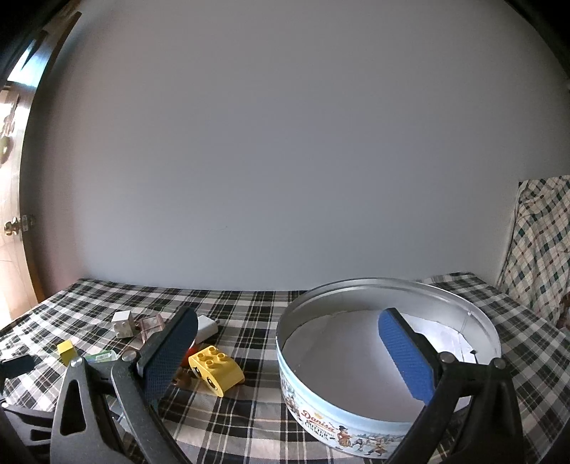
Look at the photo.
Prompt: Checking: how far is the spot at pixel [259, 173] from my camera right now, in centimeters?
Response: 38.7cm

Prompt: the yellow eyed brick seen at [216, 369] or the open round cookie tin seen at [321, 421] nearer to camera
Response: the open round cookie tin

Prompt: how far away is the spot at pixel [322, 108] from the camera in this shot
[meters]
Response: 0.351m

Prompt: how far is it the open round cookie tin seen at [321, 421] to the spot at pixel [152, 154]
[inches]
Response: 20.4in

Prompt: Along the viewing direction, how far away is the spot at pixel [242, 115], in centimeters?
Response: 35.5cm

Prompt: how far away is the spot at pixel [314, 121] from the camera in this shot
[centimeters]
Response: 35.9cm

